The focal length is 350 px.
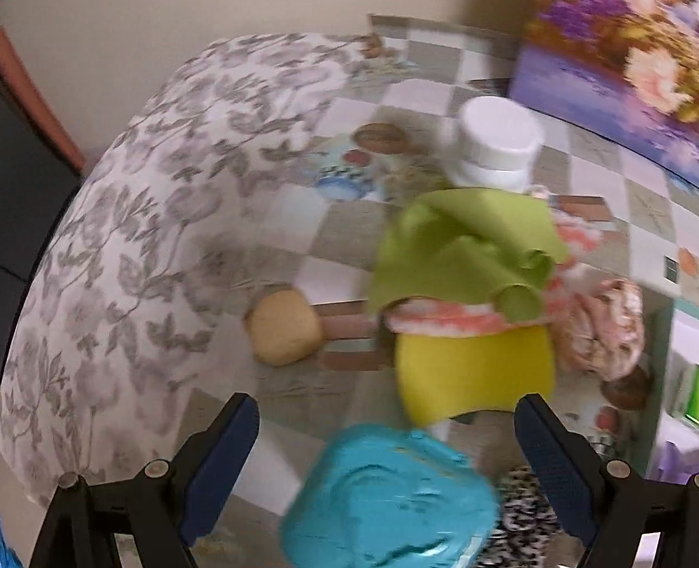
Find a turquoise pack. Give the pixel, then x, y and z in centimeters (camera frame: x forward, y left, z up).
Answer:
(386, 519), at (11.4, -1.3, -9.4)

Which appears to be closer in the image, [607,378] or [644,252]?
[607,378]

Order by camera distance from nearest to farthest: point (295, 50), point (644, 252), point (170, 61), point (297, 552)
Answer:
point (297, 552), point (644, 252), point (295, 50), point (170, 61)

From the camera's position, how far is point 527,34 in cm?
24.3

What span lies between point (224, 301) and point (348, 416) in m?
0.129

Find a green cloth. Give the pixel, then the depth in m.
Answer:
(465,254), 0.176 m

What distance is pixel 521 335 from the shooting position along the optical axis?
190mm

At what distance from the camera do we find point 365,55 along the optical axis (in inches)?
14.36

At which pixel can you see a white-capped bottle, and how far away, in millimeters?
(499, 147), 162 millimeters

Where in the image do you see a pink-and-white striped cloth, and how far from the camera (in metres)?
(443, 319), 0.185 metres

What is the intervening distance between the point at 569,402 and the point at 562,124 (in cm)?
28.8

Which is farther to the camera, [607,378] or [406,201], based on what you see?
[406,201]

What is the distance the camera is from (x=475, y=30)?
11.66 inches

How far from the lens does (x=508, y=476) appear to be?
0.172 meters

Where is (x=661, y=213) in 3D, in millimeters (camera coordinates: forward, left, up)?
(241, -317, 80)

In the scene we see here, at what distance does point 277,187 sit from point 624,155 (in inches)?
14.56

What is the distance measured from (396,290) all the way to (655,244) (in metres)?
0.265

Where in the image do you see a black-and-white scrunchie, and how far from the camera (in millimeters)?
(516, 542), 148 millimeters

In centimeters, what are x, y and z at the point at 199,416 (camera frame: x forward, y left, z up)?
(22.7, 11.4, -9.6)

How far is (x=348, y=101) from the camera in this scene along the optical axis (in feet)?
1.090

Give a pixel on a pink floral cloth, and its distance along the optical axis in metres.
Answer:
[606,328], 0.187 metres

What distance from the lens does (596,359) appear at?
0.188 metres

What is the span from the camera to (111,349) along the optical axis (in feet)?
0.842
